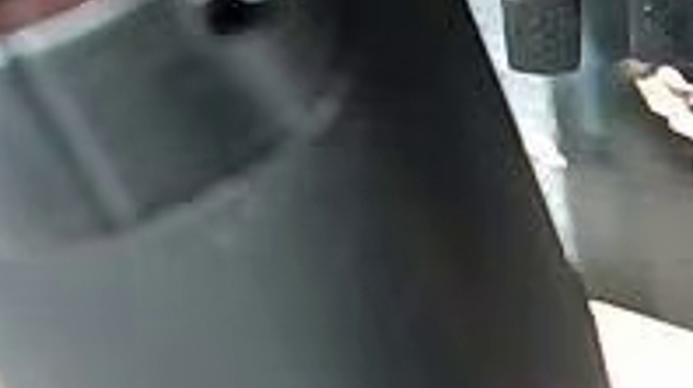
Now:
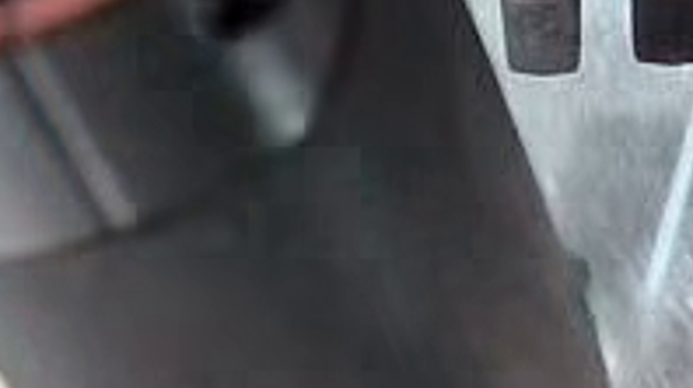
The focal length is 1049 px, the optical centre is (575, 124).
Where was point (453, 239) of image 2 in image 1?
on the gripper
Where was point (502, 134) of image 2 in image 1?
on the gripper
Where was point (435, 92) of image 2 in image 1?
on the gripper
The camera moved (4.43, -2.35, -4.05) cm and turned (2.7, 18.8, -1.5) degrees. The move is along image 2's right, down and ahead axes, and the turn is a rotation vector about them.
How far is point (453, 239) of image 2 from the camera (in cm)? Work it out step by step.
Same point in image 1: it moves with the camera, so can't triangulate
Estimated depth ≈ 7.8 cm
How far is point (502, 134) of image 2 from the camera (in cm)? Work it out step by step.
Same point in image 1: it moves with the camera, so can't triangulate
Estimated depth ≈ 8.3 cm
